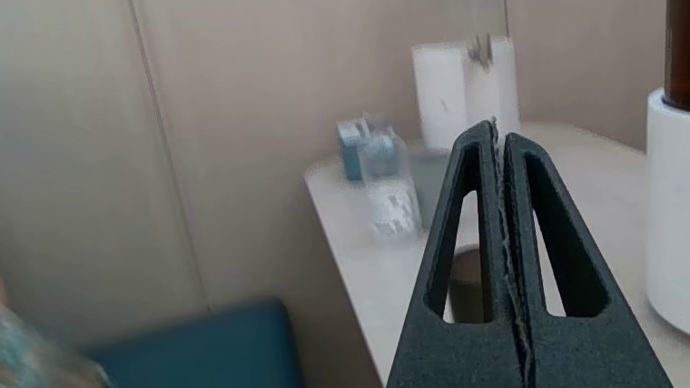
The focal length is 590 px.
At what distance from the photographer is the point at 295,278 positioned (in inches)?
59.65

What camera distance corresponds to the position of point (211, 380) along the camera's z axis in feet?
3.909

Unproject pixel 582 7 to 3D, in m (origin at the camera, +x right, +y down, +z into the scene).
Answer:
(0.612, -0.483, 1.434)

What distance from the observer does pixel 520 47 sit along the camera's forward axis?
4.700 feet

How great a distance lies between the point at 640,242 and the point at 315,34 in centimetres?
84.9

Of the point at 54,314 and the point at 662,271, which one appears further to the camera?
the point at 54,314

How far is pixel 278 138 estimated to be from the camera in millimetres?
1394

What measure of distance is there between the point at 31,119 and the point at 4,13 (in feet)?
0.664

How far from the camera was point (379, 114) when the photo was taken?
4.688ft

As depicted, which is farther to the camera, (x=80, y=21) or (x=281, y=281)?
(x=281, y=281)

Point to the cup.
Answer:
[468, 283]

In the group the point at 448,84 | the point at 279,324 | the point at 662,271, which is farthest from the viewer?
the point at 279,324

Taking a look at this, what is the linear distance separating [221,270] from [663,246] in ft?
3.624

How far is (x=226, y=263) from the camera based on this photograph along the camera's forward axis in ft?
4.810

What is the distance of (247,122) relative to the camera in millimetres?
1365

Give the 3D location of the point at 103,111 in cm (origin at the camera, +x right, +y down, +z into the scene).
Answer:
(-48.4, -17.1, 128.8)

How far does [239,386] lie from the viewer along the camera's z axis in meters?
1.155

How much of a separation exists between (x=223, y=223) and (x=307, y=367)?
45.4 cm
